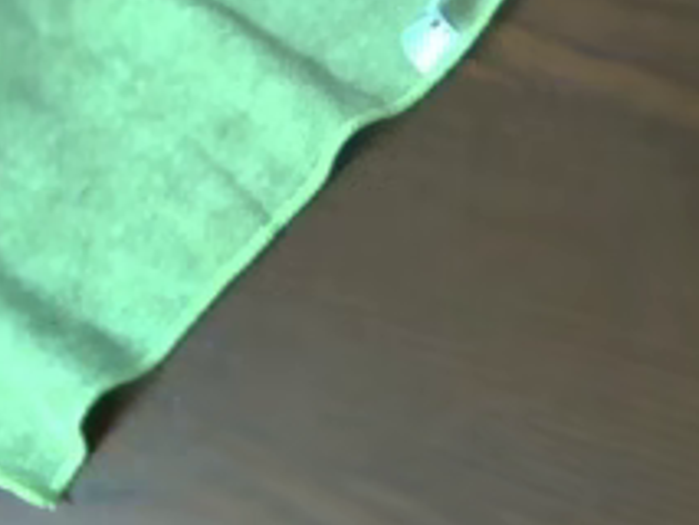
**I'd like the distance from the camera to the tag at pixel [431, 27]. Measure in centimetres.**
40.5

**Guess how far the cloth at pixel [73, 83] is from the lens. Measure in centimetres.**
41.5

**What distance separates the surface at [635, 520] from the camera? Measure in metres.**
0.356

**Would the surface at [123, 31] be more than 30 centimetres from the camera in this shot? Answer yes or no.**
Yes.

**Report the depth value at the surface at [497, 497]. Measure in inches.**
14.2

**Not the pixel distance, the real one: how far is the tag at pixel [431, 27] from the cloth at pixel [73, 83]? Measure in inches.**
5.6

